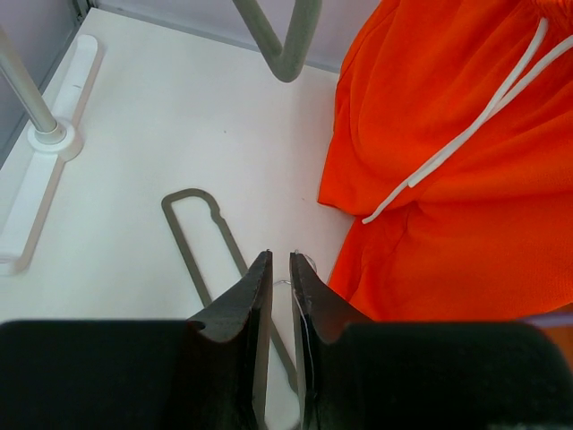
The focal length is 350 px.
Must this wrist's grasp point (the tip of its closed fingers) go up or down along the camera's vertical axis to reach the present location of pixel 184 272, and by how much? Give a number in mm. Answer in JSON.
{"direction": "down", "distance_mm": 50}

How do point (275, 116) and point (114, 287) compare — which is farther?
point (275, 116)

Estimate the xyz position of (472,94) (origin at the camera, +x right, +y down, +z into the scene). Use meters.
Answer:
(0.156, -0.105, 0.292)

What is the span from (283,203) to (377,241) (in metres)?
0.14

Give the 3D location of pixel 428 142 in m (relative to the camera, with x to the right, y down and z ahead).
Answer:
(0.142, -0.076, 0.351)

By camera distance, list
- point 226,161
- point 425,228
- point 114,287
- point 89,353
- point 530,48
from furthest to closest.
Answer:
point 226,161 > point 114,287 > point 425,228 > point 530,48 > point 89,353

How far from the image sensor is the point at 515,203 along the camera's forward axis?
0.849 feet

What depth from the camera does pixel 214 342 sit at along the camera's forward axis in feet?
0.14

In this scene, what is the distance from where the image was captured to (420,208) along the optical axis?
1.266 feet

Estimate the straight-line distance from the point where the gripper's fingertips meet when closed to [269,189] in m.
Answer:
0.37

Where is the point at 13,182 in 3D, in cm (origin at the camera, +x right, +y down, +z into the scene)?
(-34.7, -4.6, 43.7)

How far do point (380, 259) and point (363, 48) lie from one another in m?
0.28

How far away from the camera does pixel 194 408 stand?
1.65 inches

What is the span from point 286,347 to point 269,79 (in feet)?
1.43

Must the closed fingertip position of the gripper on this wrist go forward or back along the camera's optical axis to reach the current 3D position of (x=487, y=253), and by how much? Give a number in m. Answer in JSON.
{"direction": "forward", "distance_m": 0.130}

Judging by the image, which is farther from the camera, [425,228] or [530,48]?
[425,228]

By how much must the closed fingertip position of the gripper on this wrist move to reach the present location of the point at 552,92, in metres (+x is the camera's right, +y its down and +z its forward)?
(0.176, -0.102, 0.078)

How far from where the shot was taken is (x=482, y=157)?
0.897 feet

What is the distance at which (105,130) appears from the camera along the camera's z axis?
0.50 m

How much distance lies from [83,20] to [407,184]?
58.5 centimetres

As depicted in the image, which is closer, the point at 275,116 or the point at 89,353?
the point at 89,353

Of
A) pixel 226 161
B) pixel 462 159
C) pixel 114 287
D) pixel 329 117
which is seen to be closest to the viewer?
pixel 462 159

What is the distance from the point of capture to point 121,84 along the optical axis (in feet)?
1.75

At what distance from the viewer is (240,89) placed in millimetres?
579

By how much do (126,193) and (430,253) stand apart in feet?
1.27

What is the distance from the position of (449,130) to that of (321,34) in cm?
37.5

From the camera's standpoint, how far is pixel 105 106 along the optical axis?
0.51 metres
